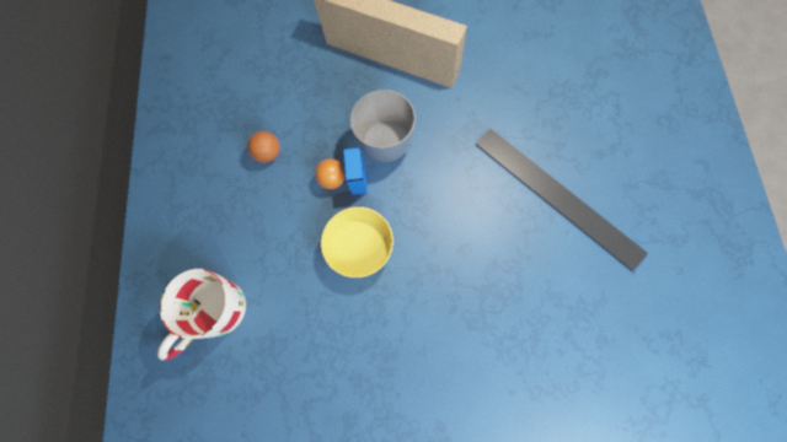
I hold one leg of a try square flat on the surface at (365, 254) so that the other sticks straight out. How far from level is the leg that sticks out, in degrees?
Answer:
90
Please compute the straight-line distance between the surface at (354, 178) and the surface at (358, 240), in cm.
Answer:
8
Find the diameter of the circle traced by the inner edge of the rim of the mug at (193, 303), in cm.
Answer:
7
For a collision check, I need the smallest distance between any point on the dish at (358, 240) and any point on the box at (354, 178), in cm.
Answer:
3
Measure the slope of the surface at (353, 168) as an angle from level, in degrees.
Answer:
0
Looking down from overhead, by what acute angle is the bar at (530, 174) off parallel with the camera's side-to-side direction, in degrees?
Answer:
44
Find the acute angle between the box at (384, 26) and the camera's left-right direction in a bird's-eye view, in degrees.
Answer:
24
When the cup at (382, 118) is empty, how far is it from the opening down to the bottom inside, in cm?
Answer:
6
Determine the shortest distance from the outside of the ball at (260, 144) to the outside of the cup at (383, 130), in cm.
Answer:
11
